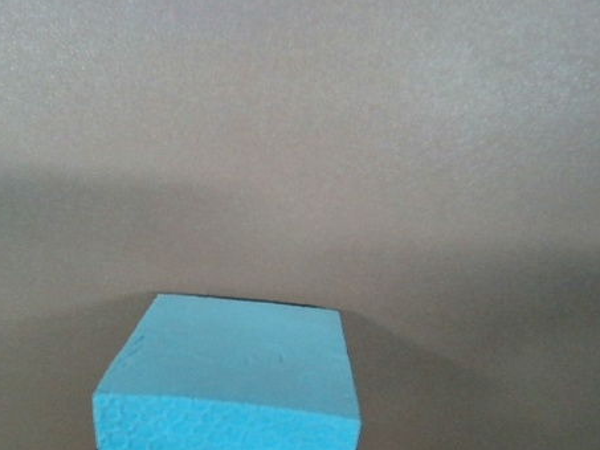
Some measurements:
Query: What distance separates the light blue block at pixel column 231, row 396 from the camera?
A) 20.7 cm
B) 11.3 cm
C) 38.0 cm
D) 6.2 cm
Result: B
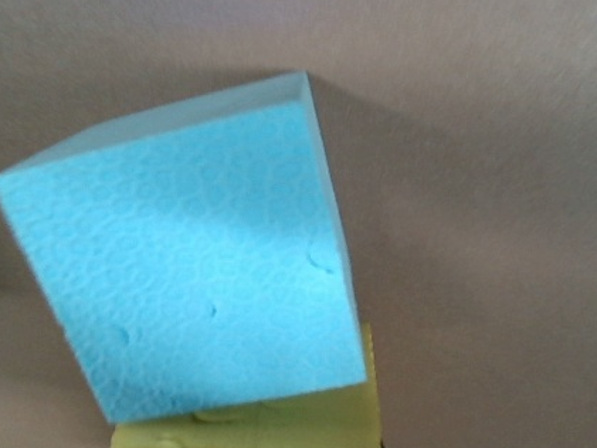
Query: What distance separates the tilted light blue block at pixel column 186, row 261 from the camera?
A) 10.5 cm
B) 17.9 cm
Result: A
